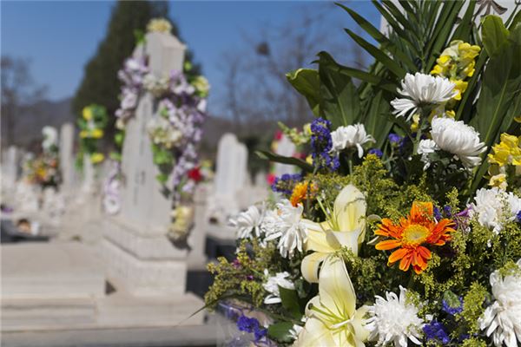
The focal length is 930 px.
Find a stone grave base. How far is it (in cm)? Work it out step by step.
Pixel: (142, 261)
Opposite edges: (103, 236), (184, 287)
Size in the image = √((184 − 103)² + (287 − 236)²) = 96 px
Real size ≈ 50.7 cm
Depth = focal length × real size ÷ size in the image = 930 × 50.7 ÷ 96 = 491.2 cm
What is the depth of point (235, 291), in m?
2.66
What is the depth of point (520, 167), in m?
2.49
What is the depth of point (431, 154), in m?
2.52
